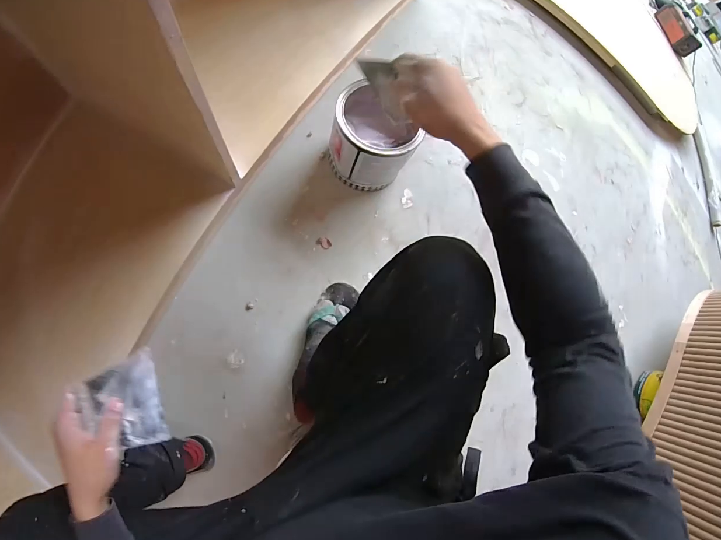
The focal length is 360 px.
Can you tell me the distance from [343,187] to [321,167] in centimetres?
6.5

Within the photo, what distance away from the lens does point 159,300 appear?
23.98 inches

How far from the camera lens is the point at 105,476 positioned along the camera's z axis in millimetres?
239

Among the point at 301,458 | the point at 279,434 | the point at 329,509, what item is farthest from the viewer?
the point at 279,434

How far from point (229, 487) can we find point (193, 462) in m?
0.110

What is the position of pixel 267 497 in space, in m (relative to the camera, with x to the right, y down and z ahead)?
(-0.101, 0.263, 0.347)

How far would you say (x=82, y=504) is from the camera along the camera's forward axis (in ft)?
0.720

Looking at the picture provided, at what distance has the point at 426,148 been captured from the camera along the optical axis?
78.9 cm

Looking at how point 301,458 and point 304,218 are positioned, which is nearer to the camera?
point 301,458

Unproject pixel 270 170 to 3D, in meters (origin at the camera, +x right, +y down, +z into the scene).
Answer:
(-0.189, -0.218, 0.742)

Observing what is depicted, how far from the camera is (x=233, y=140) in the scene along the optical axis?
5.021 ft

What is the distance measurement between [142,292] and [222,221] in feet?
0.727

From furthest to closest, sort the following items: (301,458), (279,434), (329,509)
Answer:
(279,434)
(301,458)
(329,509)

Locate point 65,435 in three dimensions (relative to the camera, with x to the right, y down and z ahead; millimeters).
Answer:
(-284, 161, 235)

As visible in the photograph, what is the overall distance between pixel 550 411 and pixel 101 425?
42.0 cm

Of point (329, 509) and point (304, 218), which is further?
point (304, 218)

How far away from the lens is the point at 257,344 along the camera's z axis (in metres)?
0.702

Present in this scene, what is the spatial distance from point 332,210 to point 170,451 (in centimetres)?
59.0

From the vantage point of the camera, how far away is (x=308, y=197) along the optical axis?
0.747 meters

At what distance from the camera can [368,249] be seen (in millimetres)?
758

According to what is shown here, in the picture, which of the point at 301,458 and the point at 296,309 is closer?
the point at 301,458

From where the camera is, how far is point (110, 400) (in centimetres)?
28.2

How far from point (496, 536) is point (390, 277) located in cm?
27.9
